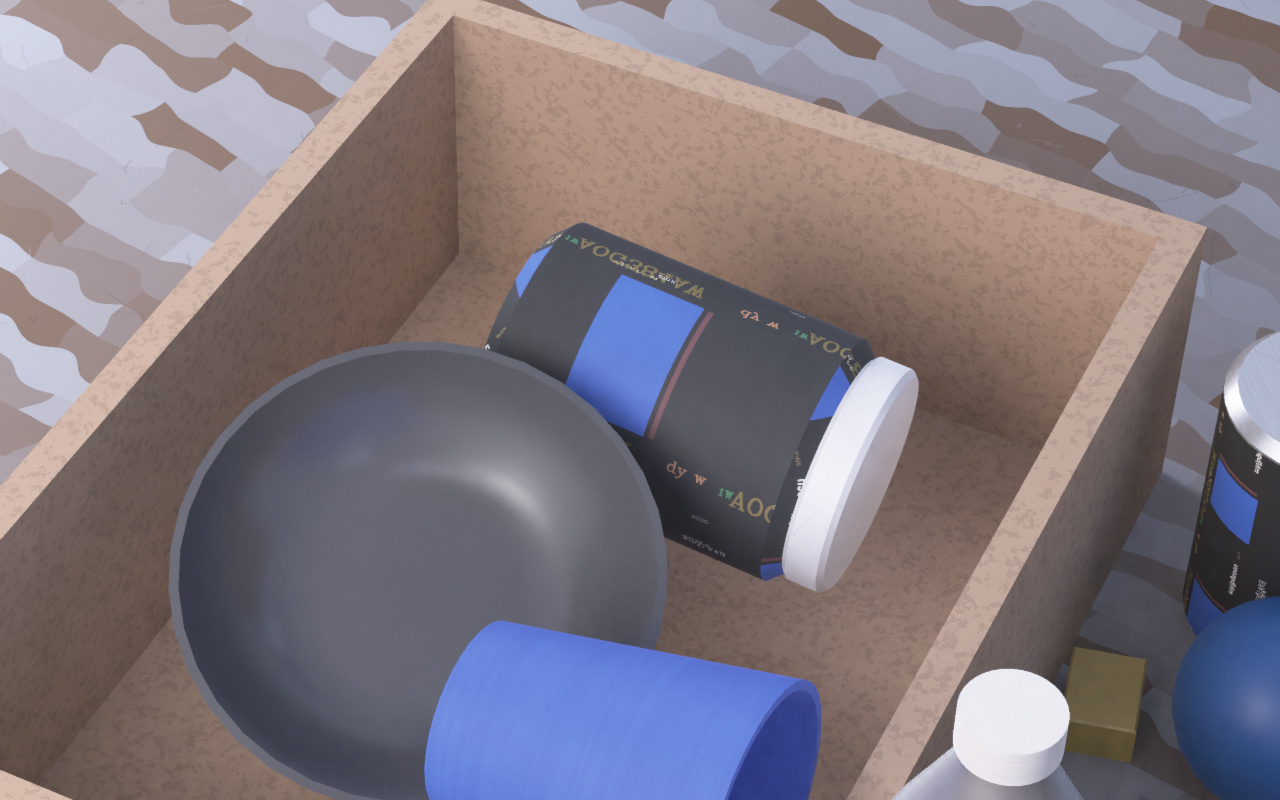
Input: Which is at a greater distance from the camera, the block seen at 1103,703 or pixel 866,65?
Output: pixel 866,65
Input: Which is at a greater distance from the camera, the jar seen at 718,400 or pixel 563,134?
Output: pixel 563,134
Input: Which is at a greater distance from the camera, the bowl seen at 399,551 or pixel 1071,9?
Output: pixel 1071,9
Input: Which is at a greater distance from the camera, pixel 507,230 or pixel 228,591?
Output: pixel 507,230
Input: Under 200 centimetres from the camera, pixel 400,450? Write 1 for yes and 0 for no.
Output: 1
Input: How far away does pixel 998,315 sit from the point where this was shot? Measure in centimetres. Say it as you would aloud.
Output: one hundred eighteen centimetres
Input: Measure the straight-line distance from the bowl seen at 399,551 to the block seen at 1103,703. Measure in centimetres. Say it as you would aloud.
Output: twenty-five centimetres
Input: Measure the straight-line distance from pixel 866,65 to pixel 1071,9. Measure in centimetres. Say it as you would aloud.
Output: ten centimetres
